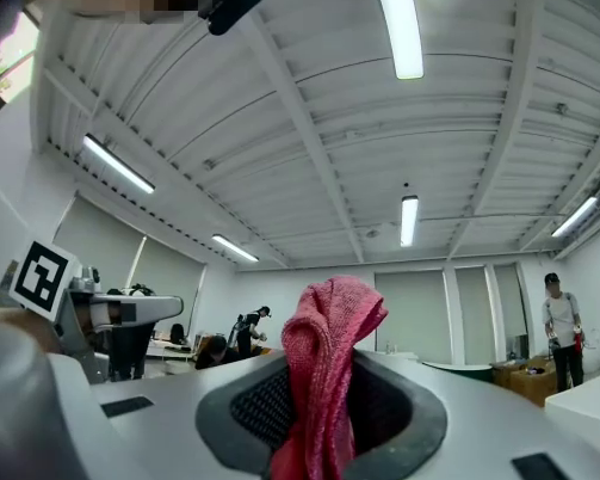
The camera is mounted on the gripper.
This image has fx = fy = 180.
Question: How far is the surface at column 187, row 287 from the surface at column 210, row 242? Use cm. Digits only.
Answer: 131.3

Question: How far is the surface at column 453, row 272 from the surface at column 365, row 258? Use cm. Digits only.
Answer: 194.8

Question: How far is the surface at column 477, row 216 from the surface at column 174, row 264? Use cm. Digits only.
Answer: 606.6

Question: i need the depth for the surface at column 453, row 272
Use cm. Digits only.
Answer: 289.4

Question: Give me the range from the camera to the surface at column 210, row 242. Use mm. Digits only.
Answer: 4345

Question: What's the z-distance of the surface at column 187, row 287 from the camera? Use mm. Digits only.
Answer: 4262

